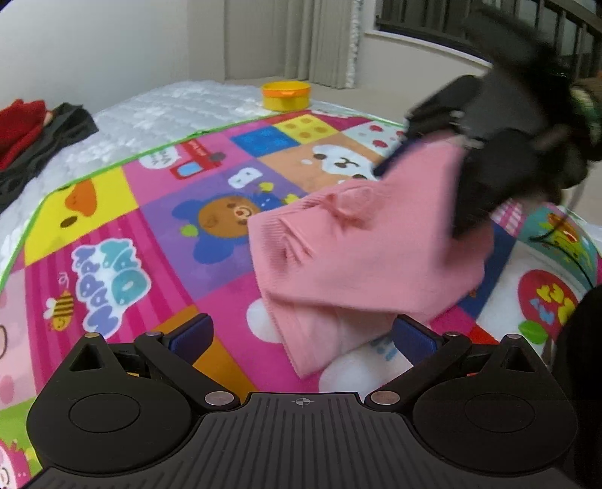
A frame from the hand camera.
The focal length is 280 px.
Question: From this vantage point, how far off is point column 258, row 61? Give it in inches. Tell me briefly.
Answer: About 53.7 inches.

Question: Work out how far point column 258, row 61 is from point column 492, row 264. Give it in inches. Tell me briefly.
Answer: Best guess: 63.6 inches.

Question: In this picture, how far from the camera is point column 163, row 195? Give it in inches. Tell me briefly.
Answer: I'd estimate 14.2 inches.

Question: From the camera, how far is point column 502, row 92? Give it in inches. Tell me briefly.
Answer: Its depth is about 5.1 inches.

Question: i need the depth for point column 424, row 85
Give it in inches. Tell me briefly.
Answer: It's about 47.3 inches away.

